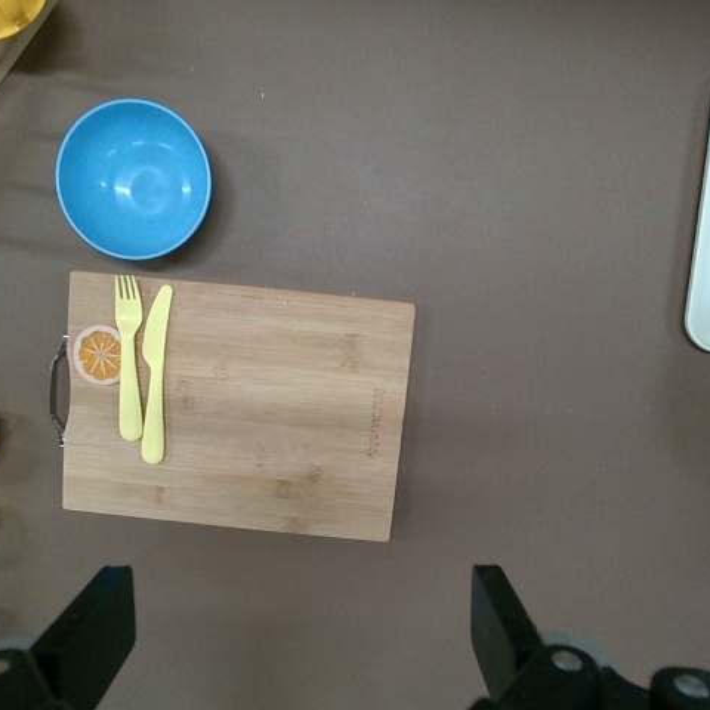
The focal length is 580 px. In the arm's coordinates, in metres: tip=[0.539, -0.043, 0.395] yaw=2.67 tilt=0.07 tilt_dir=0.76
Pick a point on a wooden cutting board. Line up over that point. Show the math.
Wooden cutting board: pixel (287, 380)
Spot straight below the gripper: (339, 361)
Error right in the image ≈ -0.050 m
Error up in the image ≈ -0.017 m
Image right, in the arm's axes = (cos(yaw), sin(yaw)) = (cos(2.67), sin(2.67)) = (-0.891, 0.454)
Image up, in the arm's axes = (-sin(yaw), cos(yaw)) = (-0.454, -0.891)
Move = error right · image right + error up · image up = -0.050 · (-0.891, 0.454) + (-0.017) · (-0.454, -0.891) = (0.052, -0.008) m
New position = tip + move = (0.539, -0.043) + (0.052, -0.008) = (0.591, -0.051) m
Distance to move = √(0.052² + (-0.008)²) = 0.053 m
Lined up before moving (within 0.02 m)? 0.053 ≥ 0.02, so no
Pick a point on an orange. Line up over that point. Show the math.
Orange: pixel (96, 348)
Spot straight below the gripper: (339, 361)
Error right in the image ≈ -0.231 m
Error up in the image ≈ 0.018 m
Image right, in the arm's axes = (cos(yaw), sin(yaw)) = (cos(2.67), sin(2.67)) = (-0.891, 0.454)
Image up, in the arm's axes = (-sin(yaw), cos(yaw)) = (-0.454, -0.891)
Move = error right · image right + error up · image up = -0.231 · (-0.891, 0.454) + 0.018 · (-0.454, -0.891) = (0.198, -0.121) m
New position = tip + move = (0.539, -0.043) + (0.198, -0.121) = (0.737, -0.164) m
Distance to move = √(0.198² + (-0.121)²) = 0.232 m
Lined up before moving (within 0.02 m)? 0.232 ≥ 0.02, so no
